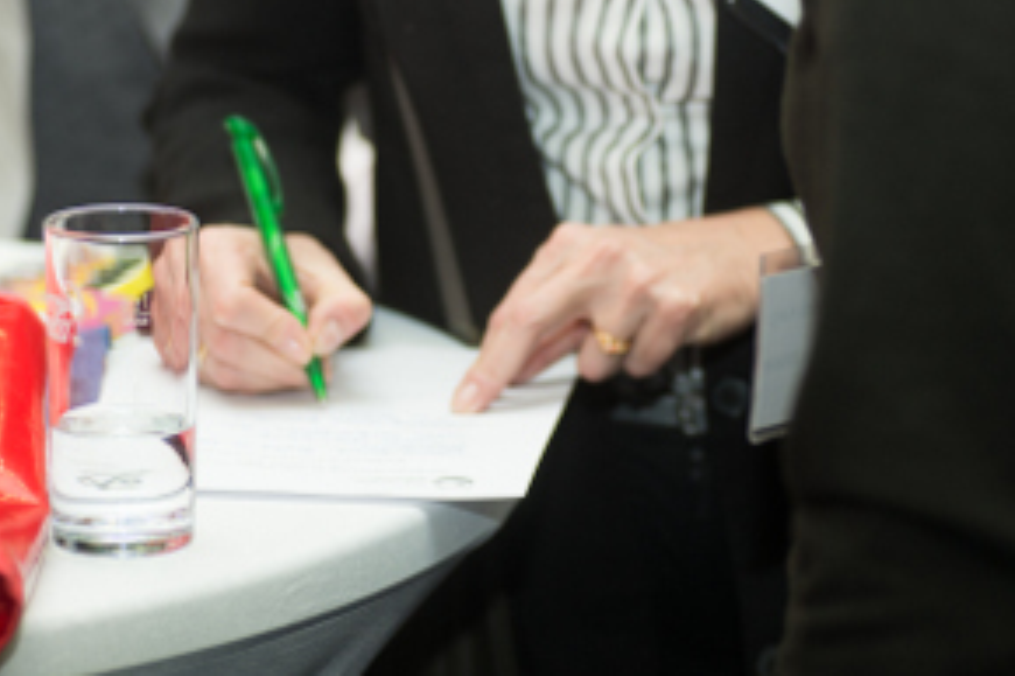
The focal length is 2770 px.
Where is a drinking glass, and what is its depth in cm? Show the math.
Pixel: (120, 376)
Edges: (120, 204), (124, 555)
Span in the image = √((124 - 120)² + (555 - 204)²) = 351 px
True span ≈ 13.5 cm
Depth = focal length × true span / span in the image = 2770 × 13.5 / 351 = 106.5 cm
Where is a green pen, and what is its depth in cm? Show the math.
Pixel: (271, 222)
Edges: (239, 117), (323, 401)
Span in the image = √((323 - 239)² + (401 - 117)²) = 296 px
True span ≈ 13.7 cm
Depth = focal length × true span / span in the image = 2770 × 13.7 / 296 = 128.2 cm
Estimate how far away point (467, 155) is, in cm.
134.0
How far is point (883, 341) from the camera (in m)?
0.843
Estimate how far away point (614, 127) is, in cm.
133.2
